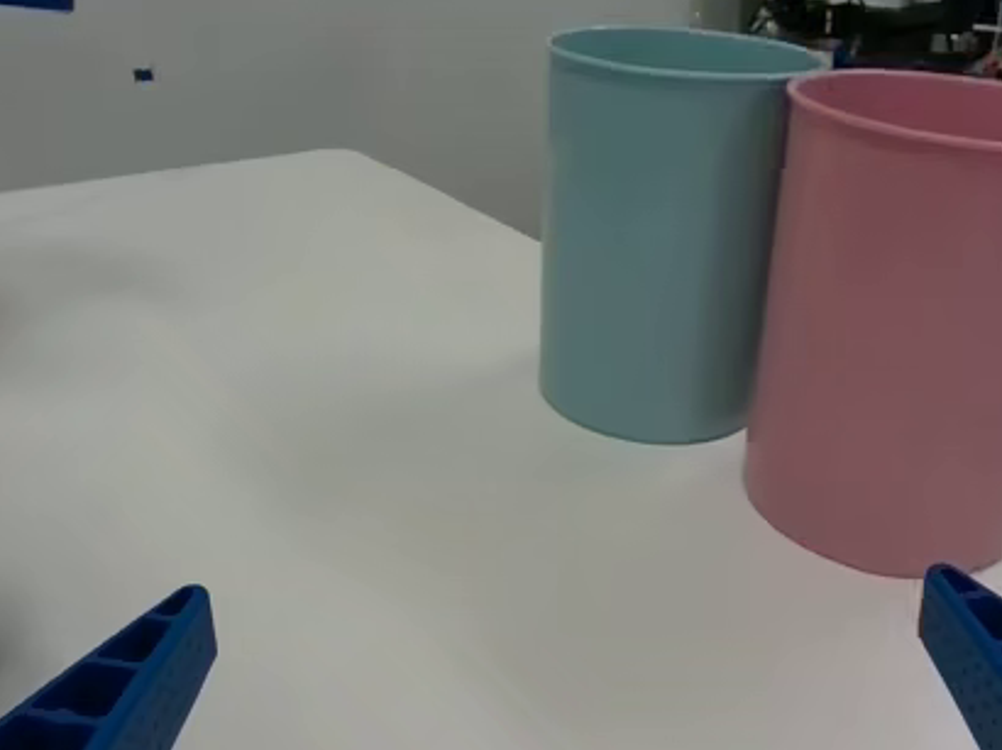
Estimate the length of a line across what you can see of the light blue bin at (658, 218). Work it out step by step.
Physical size ≈ 26.8 cm
Opposite edges: (668, 442), (686, 29)
Size in pixels = √((686 - 668)² + (442 - 29)²) = 413 px
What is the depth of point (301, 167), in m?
1.045
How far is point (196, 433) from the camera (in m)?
0.560
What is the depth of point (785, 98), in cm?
49.9
